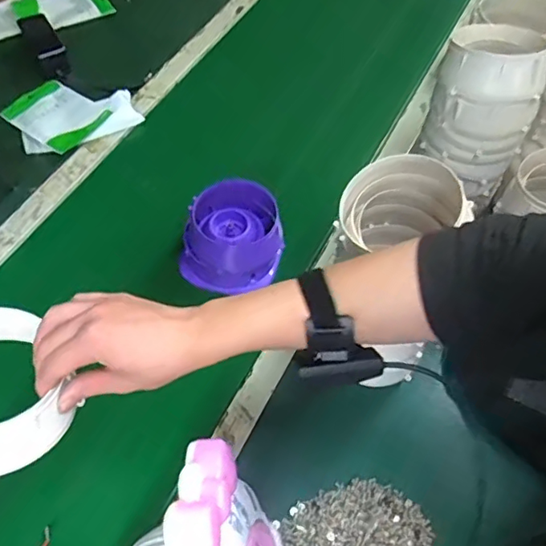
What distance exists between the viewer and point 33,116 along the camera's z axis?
0.958 metres

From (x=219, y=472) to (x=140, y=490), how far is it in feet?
1.394

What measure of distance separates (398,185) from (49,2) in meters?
0.919

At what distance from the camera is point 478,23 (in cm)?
71.5

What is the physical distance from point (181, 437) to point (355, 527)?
305 millimetres

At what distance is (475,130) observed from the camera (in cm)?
68.5

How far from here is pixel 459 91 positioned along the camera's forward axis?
0.651 m

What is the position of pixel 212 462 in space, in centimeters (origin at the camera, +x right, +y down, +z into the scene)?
(-4.5, 14.2, 42.6)

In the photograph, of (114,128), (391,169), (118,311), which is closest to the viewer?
(118,311)

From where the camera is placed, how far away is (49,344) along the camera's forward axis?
1.355ft

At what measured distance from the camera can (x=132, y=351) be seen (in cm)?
40.3

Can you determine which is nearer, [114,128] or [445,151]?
[445,151]

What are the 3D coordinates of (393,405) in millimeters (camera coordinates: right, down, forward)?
(150, 166, 709)

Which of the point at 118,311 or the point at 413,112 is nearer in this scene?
the point at 118,311

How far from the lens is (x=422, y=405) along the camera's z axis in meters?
0.698

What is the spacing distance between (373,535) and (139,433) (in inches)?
14.30

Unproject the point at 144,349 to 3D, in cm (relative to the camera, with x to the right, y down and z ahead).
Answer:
(-9.1, 5.5, 40.5)

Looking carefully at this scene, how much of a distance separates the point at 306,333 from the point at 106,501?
51.2 cm

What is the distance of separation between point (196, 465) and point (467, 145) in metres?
0.512

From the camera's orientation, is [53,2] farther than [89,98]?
Yes

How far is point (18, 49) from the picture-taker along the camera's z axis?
1011mm

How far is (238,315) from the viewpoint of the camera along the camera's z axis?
1.371ft

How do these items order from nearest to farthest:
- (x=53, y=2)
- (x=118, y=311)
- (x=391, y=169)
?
(x=118, y=311) < (x=391, y=169) < (x=53, y=2)
